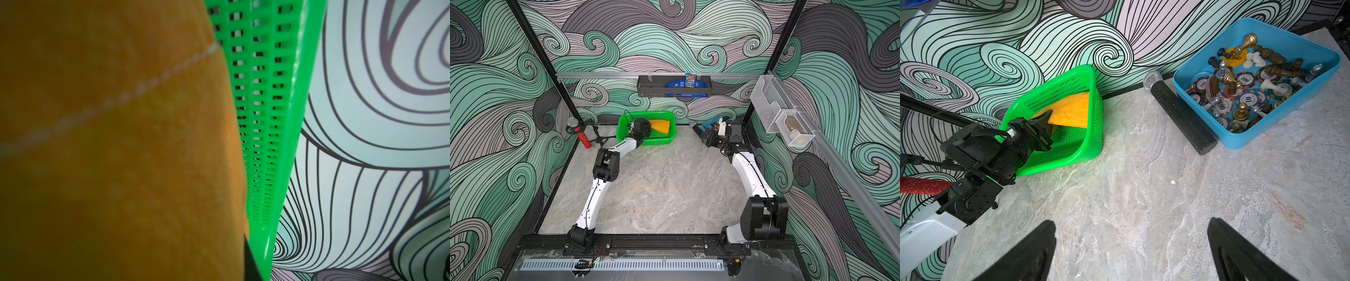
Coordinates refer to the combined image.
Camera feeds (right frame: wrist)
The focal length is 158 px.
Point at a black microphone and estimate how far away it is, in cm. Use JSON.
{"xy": [1182, 117], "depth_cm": 31.3}
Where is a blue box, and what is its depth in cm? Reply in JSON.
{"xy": [1238, 139], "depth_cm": 25.2}
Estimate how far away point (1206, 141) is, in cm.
27.9
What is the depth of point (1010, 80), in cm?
49.5
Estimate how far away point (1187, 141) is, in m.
0.33
